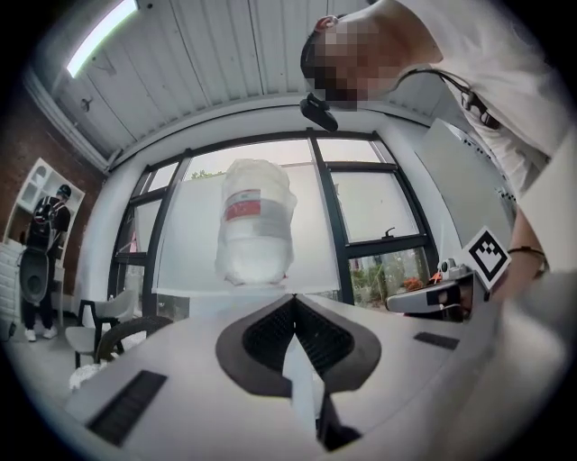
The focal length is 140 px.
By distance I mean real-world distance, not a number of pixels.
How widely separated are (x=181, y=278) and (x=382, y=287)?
1674 millimetres

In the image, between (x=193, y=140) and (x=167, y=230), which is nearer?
(x=167, y=230)

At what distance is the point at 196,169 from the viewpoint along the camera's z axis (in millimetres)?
1425

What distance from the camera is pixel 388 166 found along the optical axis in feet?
3.986

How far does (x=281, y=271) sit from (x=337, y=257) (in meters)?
0.623

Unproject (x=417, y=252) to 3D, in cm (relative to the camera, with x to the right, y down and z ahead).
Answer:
(117.4, 21.9, 98.9)

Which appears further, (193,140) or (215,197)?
(193,140)

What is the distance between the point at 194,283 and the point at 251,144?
5.386ft

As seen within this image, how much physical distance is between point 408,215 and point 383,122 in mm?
1254

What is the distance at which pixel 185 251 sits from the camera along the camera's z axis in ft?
3.395

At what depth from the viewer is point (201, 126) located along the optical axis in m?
1.236

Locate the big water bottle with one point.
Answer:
[254, 221]

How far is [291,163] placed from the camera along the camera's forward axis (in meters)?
1.329

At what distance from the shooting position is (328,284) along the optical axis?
0.901 m

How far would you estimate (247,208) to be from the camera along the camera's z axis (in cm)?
40.1

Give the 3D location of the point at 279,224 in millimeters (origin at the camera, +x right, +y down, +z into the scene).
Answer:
(-38, -14, 414)

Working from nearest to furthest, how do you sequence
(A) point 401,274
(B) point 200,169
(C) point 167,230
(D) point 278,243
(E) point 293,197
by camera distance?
(D) point 278,243
(E) point 293,197
(A) point 401,274
(C) point 167,230
(B) point 200,169

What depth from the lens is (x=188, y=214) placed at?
1170mm
